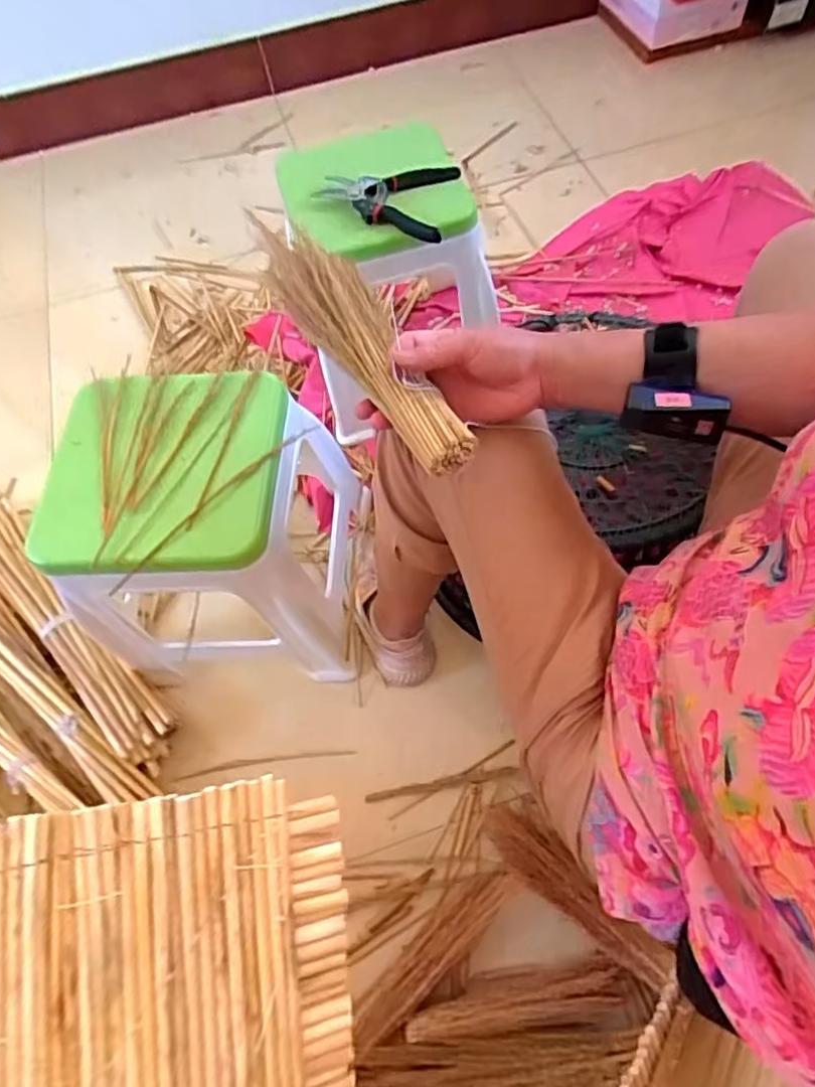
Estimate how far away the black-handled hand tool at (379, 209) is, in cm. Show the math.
Edge pixels: (313, 193), (441, 234)
Actual size across the view ≈ 17.6 cm
Apparent size = √((441 - 313)² + (234 - 193)²) = 134 px
Focal length ≈ 610 px
Depth = focal length · actual size / apparent size = 610 · 17.6 / 134 = 80.1 cm
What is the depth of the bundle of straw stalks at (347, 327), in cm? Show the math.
Edge pixels: (249, 212), (468, 456)
Actual size across the view ≈ 26.7 cm
Apparent size = √((468 - 249)² + (456 - 212)²) = 328 px
Depth = focal length · actual size / apparent size = 610 · 26.7 / 328 = 49.7 cm
